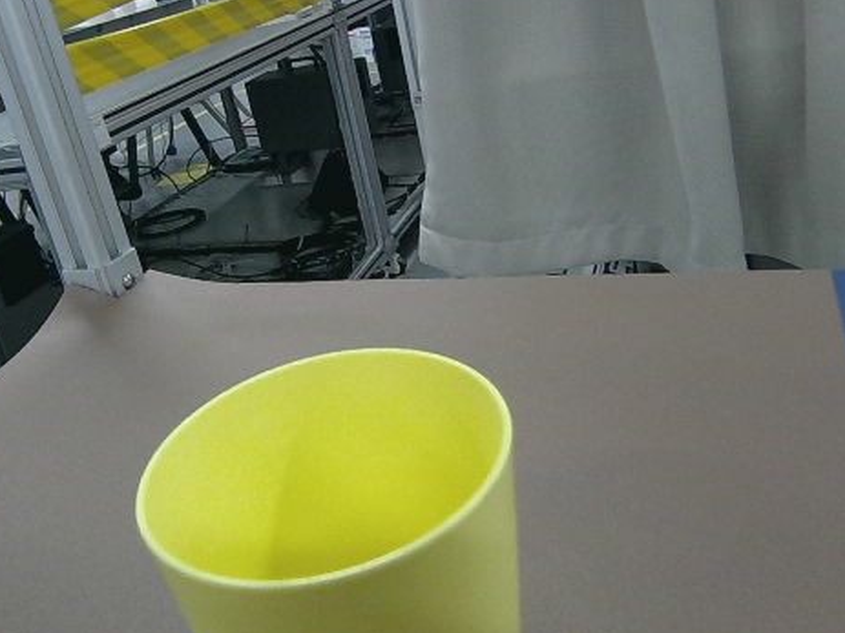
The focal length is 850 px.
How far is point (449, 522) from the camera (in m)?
0.146
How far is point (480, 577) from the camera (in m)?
0.155
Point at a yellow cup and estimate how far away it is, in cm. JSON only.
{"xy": [325, 513], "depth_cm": 21.3}
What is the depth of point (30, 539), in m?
0.313
